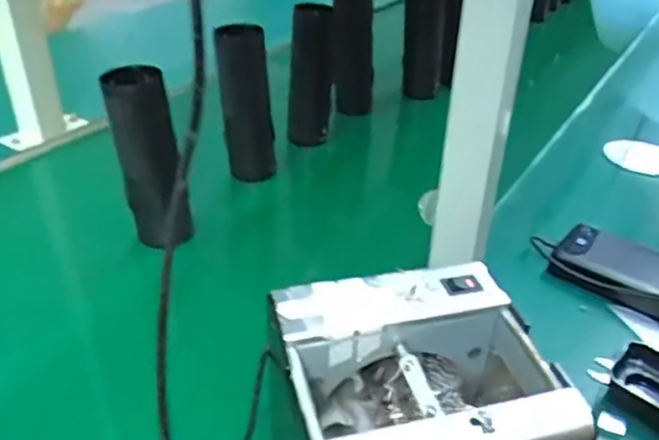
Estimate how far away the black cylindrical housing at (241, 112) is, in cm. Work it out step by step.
Edge pixels: (237, 23), (254, 182)
Real size ~ 17.9 cm
Size in the image = sqrt((254 - 237)**2 + (182 - 23)**2) = 160 px
Focal length ~ 650 px
Distance from the camera = focal length * real size / size in the image = 650 * 17.9 / 160 = 72.7 cm
